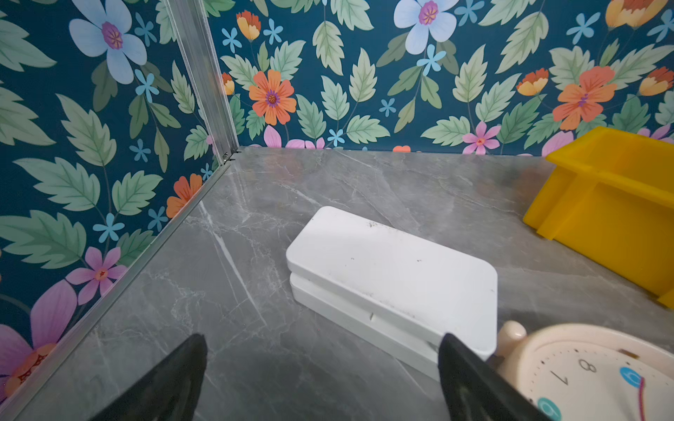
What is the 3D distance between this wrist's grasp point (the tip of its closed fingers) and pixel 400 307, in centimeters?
7.5

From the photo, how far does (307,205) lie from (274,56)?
0.862 feet

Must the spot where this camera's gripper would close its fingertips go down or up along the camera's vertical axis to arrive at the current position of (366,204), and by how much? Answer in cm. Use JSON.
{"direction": "up", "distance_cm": 6.0}

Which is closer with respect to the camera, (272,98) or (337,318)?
(337,318)

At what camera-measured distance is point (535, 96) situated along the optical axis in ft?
1.231

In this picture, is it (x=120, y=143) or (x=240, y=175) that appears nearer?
(x=120, y=143)

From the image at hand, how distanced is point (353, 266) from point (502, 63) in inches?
15.75

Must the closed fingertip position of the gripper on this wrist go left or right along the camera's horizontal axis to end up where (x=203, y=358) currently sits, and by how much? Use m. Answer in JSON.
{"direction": "left", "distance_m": 0.046}

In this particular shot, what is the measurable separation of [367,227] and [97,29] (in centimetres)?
35.8

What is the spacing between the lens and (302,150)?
44.9cm

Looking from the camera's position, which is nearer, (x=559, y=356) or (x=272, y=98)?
(x=559, y=356)

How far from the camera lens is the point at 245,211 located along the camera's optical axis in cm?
32.2

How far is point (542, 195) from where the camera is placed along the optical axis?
0.249 meters

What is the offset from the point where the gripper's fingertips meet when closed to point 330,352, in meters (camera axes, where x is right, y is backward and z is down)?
(0.004, -0.090, 0.053)

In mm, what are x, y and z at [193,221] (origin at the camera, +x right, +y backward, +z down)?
(-175, -311, 13)

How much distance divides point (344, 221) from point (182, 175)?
1.112 feet

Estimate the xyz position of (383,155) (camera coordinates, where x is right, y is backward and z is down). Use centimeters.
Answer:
(10.3, -42.1, -9.4)

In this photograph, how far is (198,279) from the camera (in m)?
0.242

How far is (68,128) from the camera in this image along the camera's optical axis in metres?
0.244

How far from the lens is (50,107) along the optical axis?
0.228 meters

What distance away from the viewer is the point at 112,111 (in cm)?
28.6

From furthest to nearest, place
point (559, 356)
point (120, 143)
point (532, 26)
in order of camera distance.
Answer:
point (532, 26) → point (120, 143) → point (559, 356)

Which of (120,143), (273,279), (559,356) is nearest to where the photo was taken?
(559,356)

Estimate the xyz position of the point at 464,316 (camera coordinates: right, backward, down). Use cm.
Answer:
(8.6, -14.4, 6.0)

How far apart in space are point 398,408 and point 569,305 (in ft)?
0.577

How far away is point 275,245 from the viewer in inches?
10.73

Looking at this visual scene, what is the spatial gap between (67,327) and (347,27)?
509 millimetres
